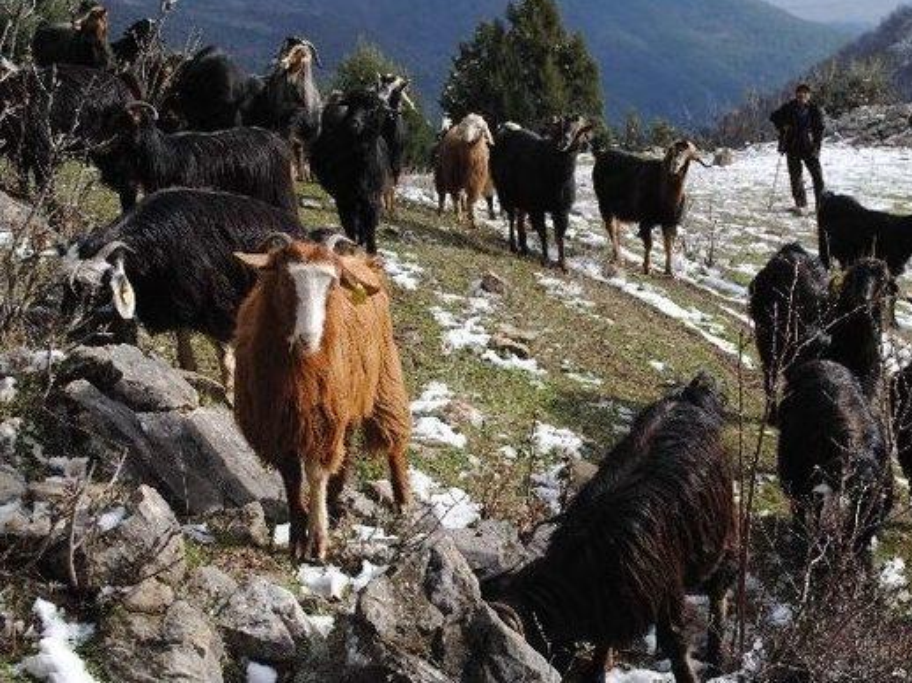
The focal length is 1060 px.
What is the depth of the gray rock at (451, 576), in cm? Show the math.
Opposite edges: (435, 539), (477, 604)
Real size ≈ 34.9 cm
Apparent size = √((477 − 435)² + (604 − 539)²) = 77 px
Depth = focal length × real size ÷ apparent size = 1060 × 34.9 ÷ 77 = 480.4 cm
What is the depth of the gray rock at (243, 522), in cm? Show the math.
Opposite edges: (206, 524), (269, 524)
Real size ≈ 34.2 cm
Apparent size = 269 − 206 = 63 px
Depth = focal length × real size ÷ apparent size = 1060 × 34.2 ÷ 63 = 575.4 cm
